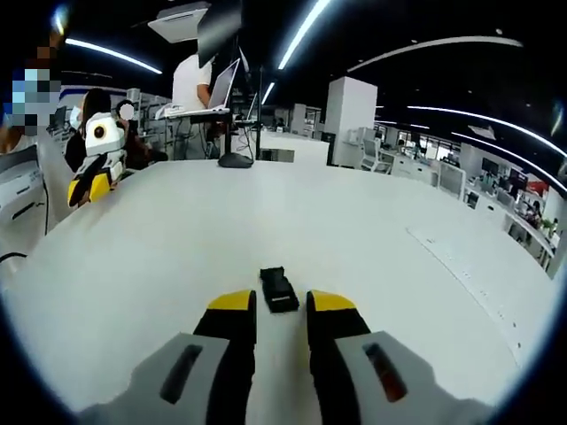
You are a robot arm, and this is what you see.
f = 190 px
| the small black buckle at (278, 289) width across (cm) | 2 |
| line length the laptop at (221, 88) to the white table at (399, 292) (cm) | 99 |
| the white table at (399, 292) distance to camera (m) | 0.14 |
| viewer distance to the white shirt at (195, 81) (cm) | 86 |
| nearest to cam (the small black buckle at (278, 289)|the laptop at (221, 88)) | small black buckle |
